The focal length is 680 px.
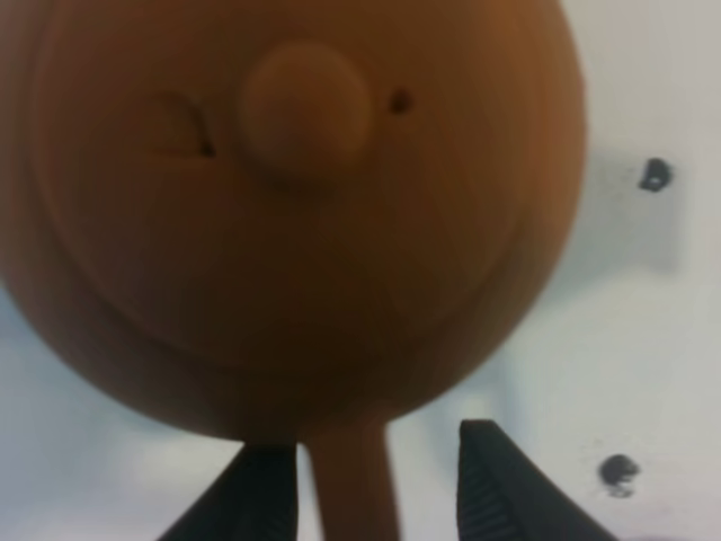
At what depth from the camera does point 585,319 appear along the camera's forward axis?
0.512ft

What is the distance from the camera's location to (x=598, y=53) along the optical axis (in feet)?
0.486

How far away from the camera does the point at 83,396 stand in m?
0.138

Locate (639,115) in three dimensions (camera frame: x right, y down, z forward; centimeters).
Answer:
(6.0, -3.5, 15.2)

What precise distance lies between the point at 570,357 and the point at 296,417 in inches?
3.19

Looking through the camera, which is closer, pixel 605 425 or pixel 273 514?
pixel 273 514

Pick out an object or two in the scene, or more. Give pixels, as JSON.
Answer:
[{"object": "brown teapot", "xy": [294, 203]}]

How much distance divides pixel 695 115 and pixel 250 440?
0.395 feet

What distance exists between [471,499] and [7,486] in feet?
0.305

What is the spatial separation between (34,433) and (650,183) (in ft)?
0.462

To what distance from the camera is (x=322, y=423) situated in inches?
3.90

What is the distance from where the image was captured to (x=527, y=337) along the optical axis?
154 millimetres

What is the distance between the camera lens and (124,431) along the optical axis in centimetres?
14.0

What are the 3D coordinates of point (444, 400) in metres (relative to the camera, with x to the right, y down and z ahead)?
(0.017, 0.028, 0.153)

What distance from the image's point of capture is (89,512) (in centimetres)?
14.1

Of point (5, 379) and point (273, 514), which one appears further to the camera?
point (5, 379)

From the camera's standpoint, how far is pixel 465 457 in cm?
11.2

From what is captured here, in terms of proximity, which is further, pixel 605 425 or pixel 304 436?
pixel 605 425
